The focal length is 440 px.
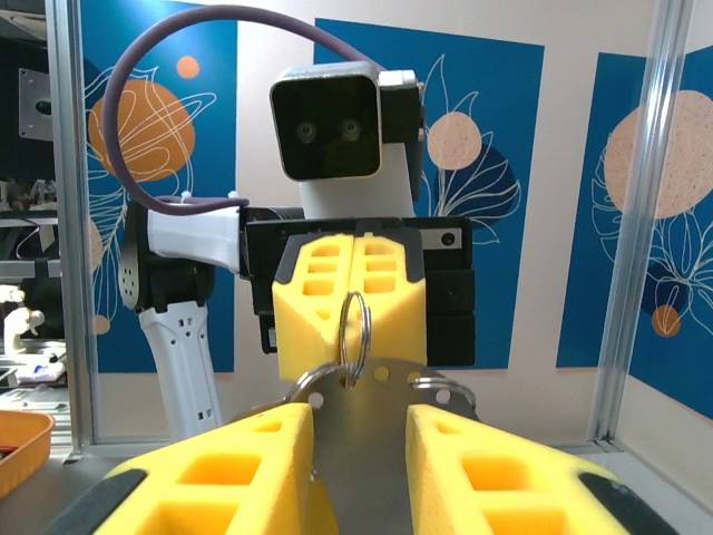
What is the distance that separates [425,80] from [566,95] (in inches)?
10.70

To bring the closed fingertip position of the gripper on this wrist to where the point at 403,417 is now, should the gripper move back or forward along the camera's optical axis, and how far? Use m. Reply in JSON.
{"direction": "forward", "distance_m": 0.021}

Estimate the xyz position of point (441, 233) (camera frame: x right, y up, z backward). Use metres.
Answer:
(0.040, 0.015, -0.198)

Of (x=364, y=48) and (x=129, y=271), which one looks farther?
(x=364, y=48)

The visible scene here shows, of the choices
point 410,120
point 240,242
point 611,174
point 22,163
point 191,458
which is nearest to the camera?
point 191,458

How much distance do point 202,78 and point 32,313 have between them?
77.5 centimetres

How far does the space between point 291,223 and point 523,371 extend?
2.716 feet

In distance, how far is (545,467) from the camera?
0.066 meters

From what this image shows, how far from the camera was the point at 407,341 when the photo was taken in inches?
5.23

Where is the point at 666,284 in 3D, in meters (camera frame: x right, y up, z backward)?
(0.583, -0.032, -0.809)

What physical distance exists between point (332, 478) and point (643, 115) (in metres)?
0.965

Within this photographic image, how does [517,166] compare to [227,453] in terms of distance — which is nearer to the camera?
[227,453]

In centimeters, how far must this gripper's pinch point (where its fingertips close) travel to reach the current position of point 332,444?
2.3

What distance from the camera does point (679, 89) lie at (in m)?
0.794

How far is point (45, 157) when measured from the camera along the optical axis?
2.590ft

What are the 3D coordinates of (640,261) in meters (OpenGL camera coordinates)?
(0.563, 0.012, -0.855)

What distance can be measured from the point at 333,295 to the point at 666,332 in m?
0.898

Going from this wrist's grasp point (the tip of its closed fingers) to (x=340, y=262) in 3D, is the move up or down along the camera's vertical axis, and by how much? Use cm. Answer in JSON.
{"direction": "up", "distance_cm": 3.5}

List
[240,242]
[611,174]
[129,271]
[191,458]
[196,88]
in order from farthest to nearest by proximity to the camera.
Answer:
1. [611,174]
2. [196,88]
3. [129,271]
4. [240,242]
5. [191,458]

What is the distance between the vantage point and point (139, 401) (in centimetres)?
77.2

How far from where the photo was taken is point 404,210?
8.09 inches

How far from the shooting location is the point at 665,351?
80.7 centimetres

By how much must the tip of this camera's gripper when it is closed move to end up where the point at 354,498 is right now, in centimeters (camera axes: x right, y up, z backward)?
(-0.1, -2.7, -2.0)

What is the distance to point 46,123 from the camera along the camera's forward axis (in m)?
0.774

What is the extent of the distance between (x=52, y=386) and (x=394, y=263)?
1068 millimetres

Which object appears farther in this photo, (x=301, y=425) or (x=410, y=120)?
(x=410, y=120)

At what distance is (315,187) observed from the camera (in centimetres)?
19.6
